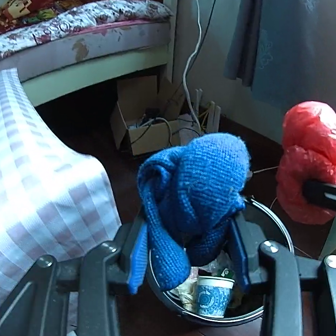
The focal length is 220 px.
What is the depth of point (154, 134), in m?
0.805
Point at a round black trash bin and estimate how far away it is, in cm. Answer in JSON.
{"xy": [281, 232], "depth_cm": 33.2}
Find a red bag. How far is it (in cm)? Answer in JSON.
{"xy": [313, 157], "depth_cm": 14.4}
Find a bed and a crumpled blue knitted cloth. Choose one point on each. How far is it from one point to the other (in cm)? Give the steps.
Bed: pixel (81, 28), depth: about 58.8 cm
Crumpled blue knitted cloth: pixel (195, 193), depth: about 9.2 cm
Difference in the image plane: about 55.9 cm
Depth difference = 58.8 - 9.2 = 49.6 cm
Total distance = sqrt(difference in the image plane^2 + depth difference^2) = sqrt(55.9^2 + 49.6^2) = 74.7 cm
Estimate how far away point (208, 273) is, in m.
0.417
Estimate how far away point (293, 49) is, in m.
0.475
